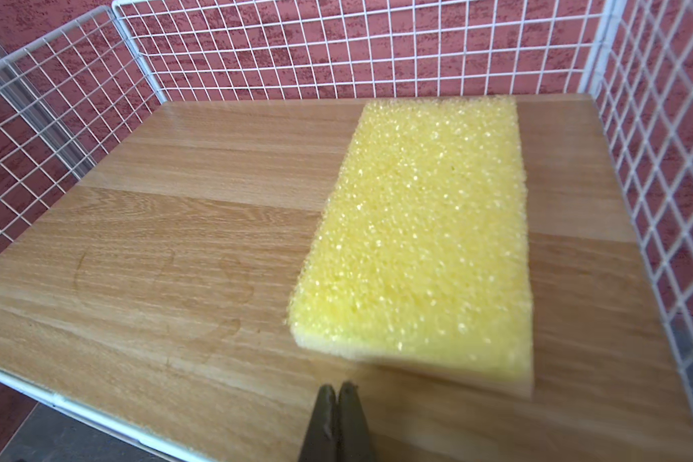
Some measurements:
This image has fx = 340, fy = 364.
If a second camera were placed far out along the first camera's view direction, facing back at it, which object would it see as more distant, the rectangular yellow foam sponge @ <412, 291> or the bottom tier @ <131, 304>?
The rectangular yellow foam sponge
Which horizontal direction in the image must a gripper holding the rectangular yellow foam sponge @ <412, 291> go to deliver it to the bottom tier @ <131, 304>, right or left?
Left
Wedging a spacer between the bottom tier @ <131, 304> and the rectangular yellow foam sponge @ <412, 291>, should it be placed just right or left of the rectangular yellow foam sponge @ <412, 291> in the image?
Left
